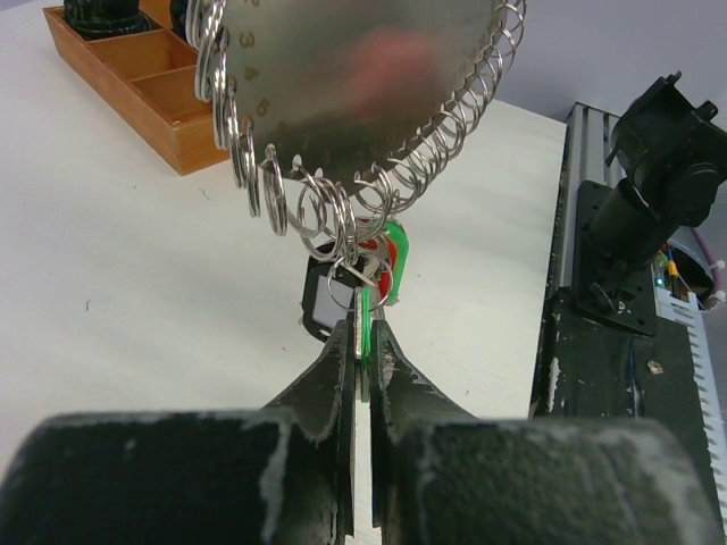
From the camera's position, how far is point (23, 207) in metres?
0.35

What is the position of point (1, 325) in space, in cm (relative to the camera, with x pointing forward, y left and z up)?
(28.1, 23.7, -3.4)

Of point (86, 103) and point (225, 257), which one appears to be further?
point (86, 103)

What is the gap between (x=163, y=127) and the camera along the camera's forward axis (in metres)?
0.38

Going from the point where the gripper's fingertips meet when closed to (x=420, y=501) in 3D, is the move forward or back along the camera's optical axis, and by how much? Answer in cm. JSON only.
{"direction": "back", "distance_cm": 11.8}

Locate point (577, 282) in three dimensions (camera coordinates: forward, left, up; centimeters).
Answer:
(38.1, -17.9, -0.9)

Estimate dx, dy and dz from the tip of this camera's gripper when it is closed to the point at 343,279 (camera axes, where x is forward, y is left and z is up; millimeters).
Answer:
(17, 8, 16)

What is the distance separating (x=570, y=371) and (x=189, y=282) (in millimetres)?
292

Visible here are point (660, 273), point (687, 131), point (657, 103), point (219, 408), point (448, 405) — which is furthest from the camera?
point (660, 273)

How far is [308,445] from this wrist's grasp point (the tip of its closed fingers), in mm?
109

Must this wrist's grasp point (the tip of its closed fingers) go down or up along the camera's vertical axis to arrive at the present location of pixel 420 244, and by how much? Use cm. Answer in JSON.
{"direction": "up", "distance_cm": 4.3}

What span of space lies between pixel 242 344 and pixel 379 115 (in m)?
0.20

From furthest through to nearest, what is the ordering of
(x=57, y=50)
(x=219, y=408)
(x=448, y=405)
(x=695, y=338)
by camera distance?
(x=57, y=50)
(x=695, y=338)
(x=219, y=408)
(x=448, y=405)

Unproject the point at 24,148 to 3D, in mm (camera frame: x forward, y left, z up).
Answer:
(391, 308, 110)

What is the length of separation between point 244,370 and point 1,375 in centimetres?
14.1

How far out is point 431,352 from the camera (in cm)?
32.2

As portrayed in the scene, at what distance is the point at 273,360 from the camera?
0.975 feet

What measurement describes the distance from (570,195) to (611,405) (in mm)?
247

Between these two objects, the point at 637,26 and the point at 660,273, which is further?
the point at 637,26

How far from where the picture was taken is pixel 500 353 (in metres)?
0.33

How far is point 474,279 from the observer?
376mm

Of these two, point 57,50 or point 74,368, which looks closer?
point 74,368

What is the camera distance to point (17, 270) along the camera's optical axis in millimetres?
309

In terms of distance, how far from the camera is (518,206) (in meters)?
0.46

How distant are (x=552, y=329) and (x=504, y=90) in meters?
0.44

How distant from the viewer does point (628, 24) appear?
55.5cm

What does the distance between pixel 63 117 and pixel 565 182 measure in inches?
20.96
